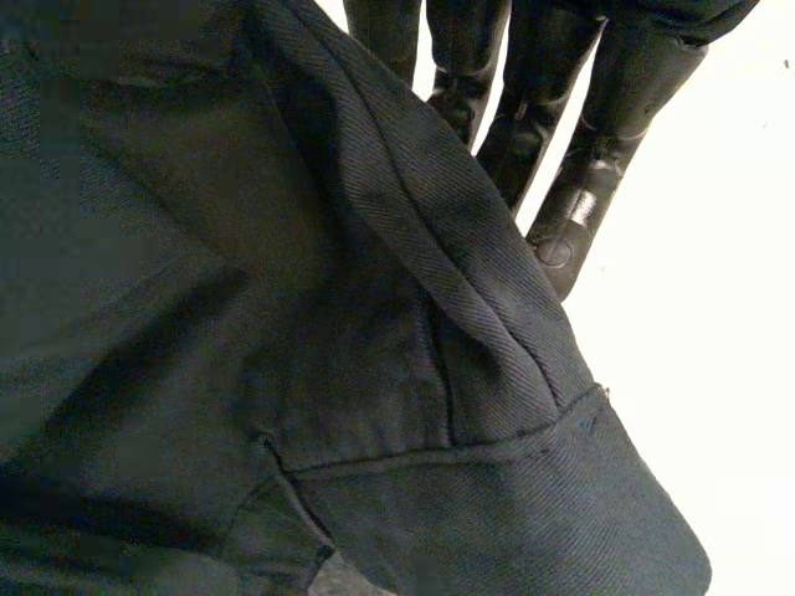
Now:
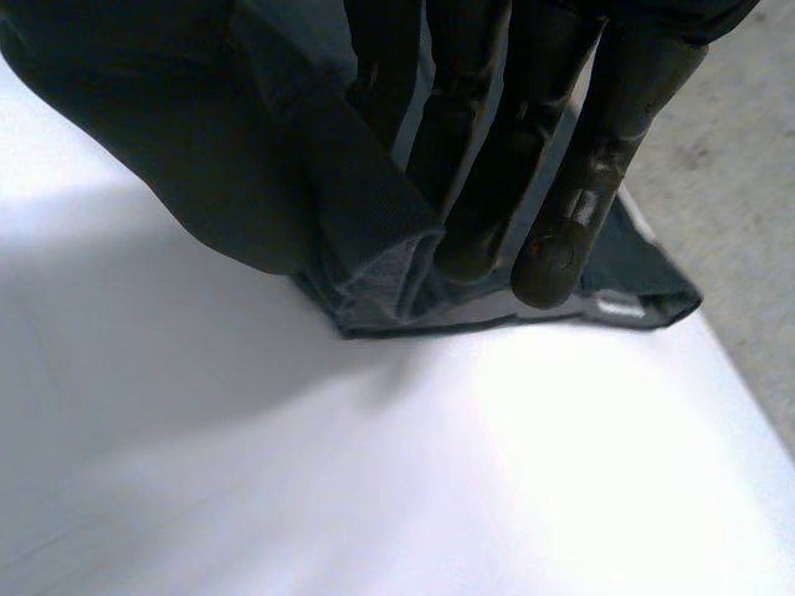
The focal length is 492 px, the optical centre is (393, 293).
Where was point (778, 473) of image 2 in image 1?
out of view
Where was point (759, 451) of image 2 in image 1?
out of view
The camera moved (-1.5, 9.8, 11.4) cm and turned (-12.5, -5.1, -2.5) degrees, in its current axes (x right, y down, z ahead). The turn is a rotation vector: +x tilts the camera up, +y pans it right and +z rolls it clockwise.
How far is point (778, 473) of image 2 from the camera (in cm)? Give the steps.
Same point in image 1: out of view, so can't triangulate
Depth ≈ 45.6 cm
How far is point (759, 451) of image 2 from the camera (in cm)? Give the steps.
Same point in image 1: out of view, so can't triangulate
Depth ≈ 45.3 cm
